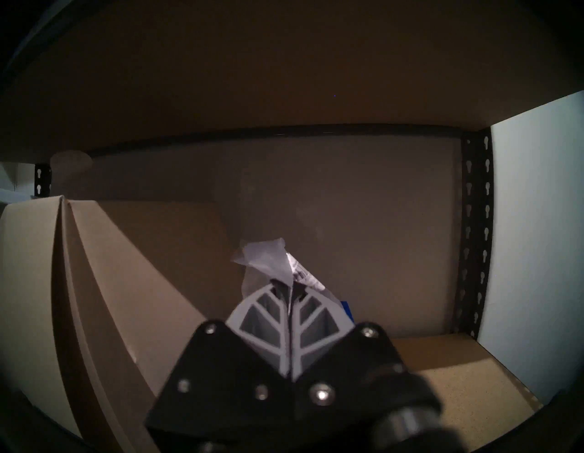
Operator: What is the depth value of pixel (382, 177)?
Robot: Somewhere near 14.3 in.
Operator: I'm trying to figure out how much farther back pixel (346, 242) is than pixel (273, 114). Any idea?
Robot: That's about 3.5 in.
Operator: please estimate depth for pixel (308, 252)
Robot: 15.3 in or so.
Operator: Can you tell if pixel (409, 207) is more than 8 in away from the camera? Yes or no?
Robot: Yes
